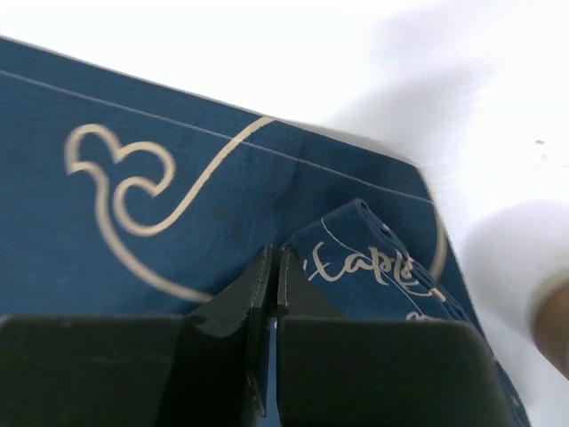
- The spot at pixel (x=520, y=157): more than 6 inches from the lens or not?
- Yes.
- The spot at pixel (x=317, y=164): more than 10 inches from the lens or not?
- No.
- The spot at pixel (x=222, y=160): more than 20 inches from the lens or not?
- No.
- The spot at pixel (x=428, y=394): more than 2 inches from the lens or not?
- No.
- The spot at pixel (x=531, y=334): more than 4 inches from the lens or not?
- Yes.
